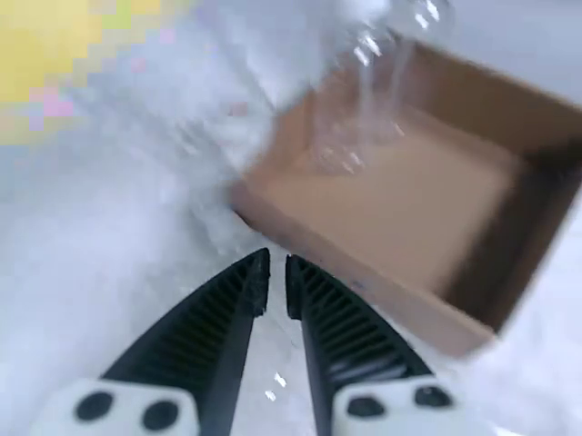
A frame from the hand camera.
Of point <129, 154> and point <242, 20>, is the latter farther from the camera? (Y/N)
Y.
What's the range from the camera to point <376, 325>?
10.1 cm.
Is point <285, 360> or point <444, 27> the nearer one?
Point <285, 360>.
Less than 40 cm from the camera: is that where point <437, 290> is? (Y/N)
Y.
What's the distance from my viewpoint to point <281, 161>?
27.4 cm.
